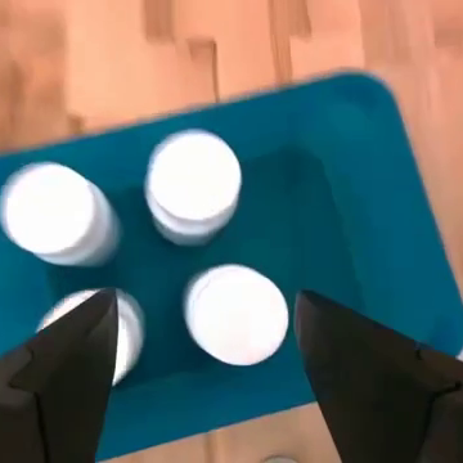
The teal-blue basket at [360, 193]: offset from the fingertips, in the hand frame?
8.8 centimeters right, 0.2 centimeters up, 11.4 centimeters forward
